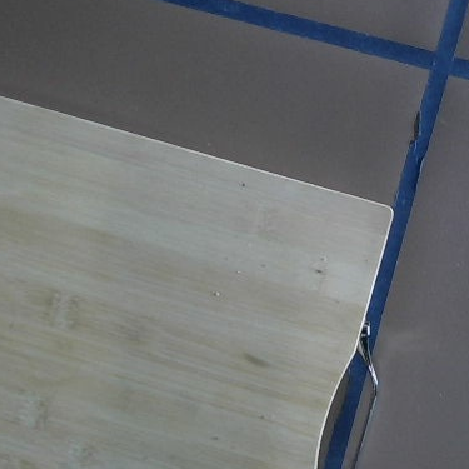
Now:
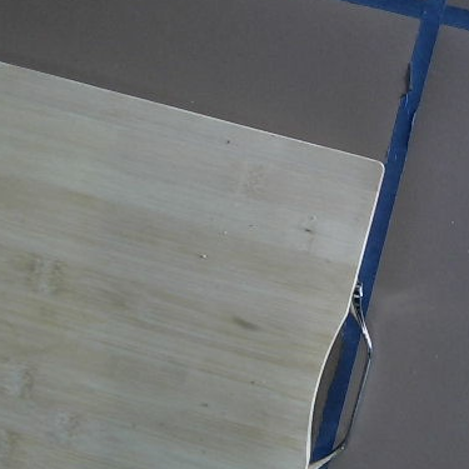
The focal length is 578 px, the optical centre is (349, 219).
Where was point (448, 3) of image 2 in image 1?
[456, 55]
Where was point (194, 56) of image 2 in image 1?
[211, 101]
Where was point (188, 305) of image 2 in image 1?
[200, 342]
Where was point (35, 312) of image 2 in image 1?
[51, 345]
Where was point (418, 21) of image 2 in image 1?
[427, 72]
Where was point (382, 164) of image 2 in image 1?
[391, 208]
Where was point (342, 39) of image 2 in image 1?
[354, 87]
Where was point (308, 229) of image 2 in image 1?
[318, 270]
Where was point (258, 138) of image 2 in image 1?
[272, 181]
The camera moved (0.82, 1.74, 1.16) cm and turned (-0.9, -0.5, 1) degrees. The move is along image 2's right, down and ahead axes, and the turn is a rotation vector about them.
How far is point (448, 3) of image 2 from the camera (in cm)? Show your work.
Same point in image 1: (456, 55)
Lens distortion: small
With the camera's turn undone = (456, 55) rotated by (0.9, 0.5, -1) degrees = (459, 43)
Shift in y = 43 − 3 = 40 px
Pixels from centre = 43 − 219 = -176 px
Depth = (focal length × move down − pixels from centre × move ahead) ÷ shift = (578 × 1.74 − (-176) × 1.16) ÷ 40 = (1005.72 − (-204.16)) ÷ 40 = 1209.88 ÷ 40 = 30.2 cm
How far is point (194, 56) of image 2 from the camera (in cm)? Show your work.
Same point in image 1: (211, 101)
Lens distortion: small
With the camera's turn undone = (211, 101) rotated by (0.9, 0.5, -1) degrees = (214, 94)
Shift in y = 94 − 56 = 38 px
Pixels from centre = 94 − 219 = -125 px
Depth = (focal length × move down − pixels from centre × move ahead) ÷ shift = (578 × 1.74 − (-125) × 1.16) ÷ 38 = (1005.72 − (-145)) ÷ 38 = 1150.72 ÷ 38 = 30.3 cm
